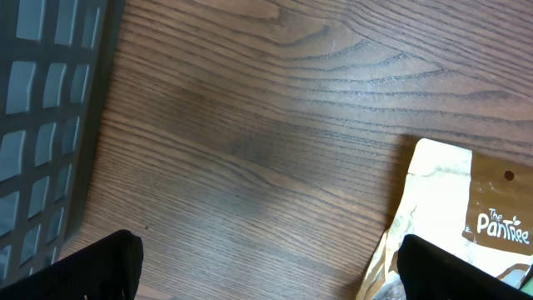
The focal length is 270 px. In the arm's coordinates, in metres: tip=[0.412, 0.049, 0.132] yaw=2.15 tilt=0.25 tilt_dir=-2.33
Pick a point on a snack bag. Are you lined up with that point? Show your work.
Snack bag: at (465, 208)
Spot straight below the gripper: (276, 155)
Offset right in the image ≈ 0.150 m
Offset up in the image ≈ -0.034 m
Image right, in the arm's axes = (cos(yaw), sin(yaw)) = (cos(2.15), sin(2.15)) = (-0.547, 0.837)
Image up, in the arm's axes = (-sin(yaw), cos(yaw)) = (-0.837, -0.547)
Move = offset right * image right + offset up * image up = 0.150 * (-0.547, 0.837) + (-0.034) * (-0.837, -0.547) = (-0.054, 0.144) m
Goal = tip + move = (0.412, 0.049) + (-0.054, 0.144) = (0.358, 0.193) m
Distance to move = sqrt((-0.054)^2 + 0.144^2) = 0.154 m
Lined up (within 0.02 m)? 0.154 >= 0.02, so no
